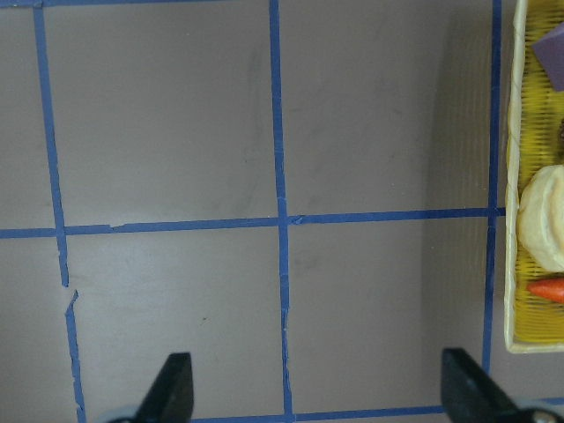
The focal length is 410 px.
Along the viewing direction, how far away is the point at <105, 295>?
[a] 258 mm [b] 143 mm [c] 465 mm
[c]
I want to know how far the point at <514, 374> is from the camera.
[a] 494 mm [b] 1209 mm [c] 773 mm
[a]
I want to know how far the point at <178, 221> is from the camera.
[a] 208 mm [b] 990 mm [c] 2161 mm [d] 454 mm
[d]
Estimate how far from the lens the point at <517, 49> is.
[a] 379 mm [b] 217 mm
[a]
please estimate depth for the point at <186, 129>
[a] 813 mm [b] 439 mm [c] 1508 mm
[b]
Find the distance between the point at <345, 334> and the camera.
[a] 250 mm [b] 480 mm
[b]
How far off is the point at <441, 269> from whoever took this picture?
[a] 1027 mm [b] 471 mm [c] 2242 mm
[b]
